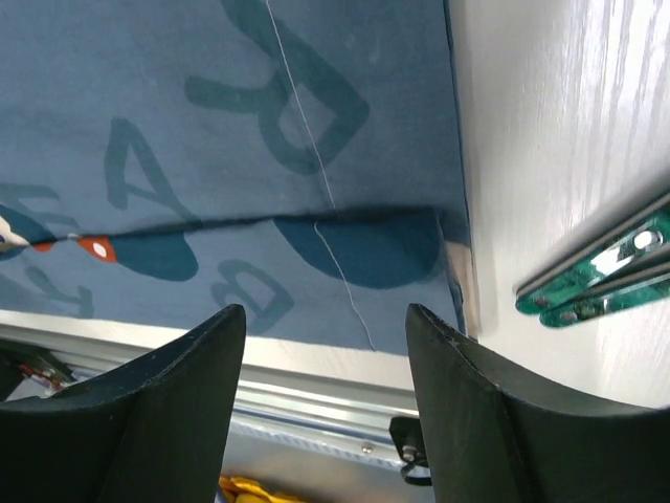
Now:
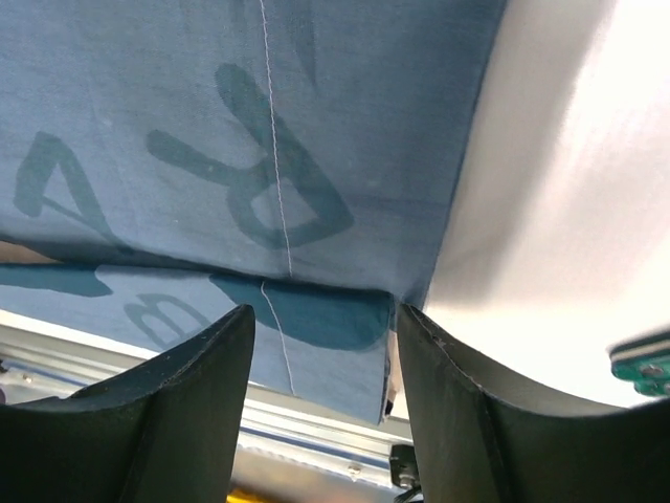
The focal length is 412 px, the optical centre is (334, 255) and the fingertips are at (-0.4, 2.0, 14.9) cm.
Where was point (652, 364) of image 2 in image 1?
[541, 294]
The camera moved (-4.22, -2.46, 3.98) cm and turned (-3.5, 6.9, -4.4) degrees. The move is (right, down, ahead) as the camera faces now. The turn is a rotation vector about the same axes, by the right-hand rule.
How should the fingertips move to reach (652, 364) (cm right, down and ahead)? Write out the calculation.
Match in image 1: (541, 294)
Lens distortion: small
Corrected for the turn = (541, 294) rotated by (3.5, -6.9, 4.4) degrees = (479, 280)
Parallax in x = 479 − 652 = -173 px
Pixels from centre = 479 − 334 = 145 px
Depth = (focal length × move right − pixels from centre × move ahead) / parallax = (412 × (-4.22) − 145 × 3.98) / (-173) = (-1738.64 − 577.1) / (-173) = -2315.74 / (-173) = 13.4 cm
Right of the camera ≈ 10.5 cm
Down from the camera ≈ 3.6 cm
From the fingertips = (right, down, depth) − fingertips = (10.5, 3.6, 13.4) − (-0.4, 2.0, 14.9) = (10.9, 1.6, -1.5) cm
Between the fingers? no
